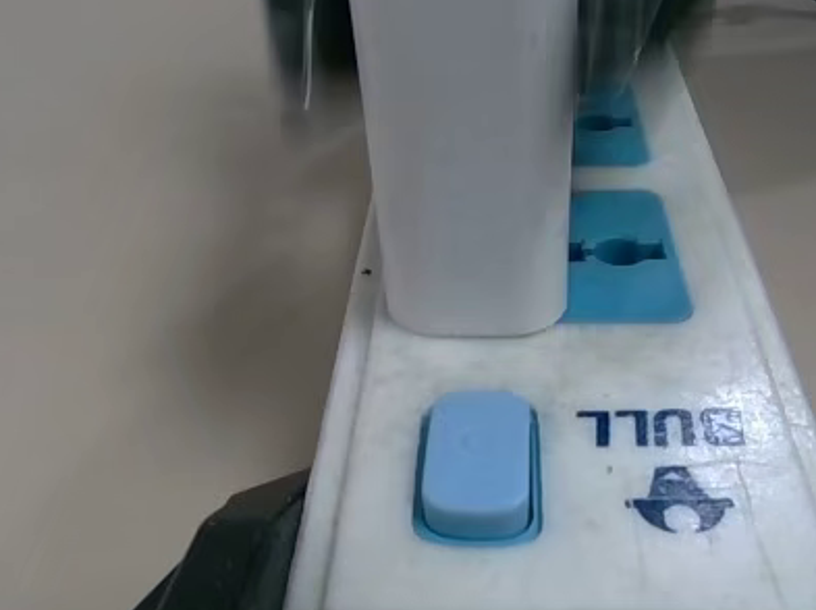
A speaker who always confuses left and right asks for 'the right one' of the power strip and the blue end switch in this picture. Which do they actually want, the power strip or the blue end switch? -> The blue end switch.
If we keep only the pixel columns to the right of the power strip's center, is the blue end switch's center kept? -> No.
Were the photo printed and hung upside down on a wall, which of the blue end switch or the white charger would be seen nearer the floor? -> The white charger.
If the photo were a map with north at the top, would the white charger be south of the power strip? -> No.
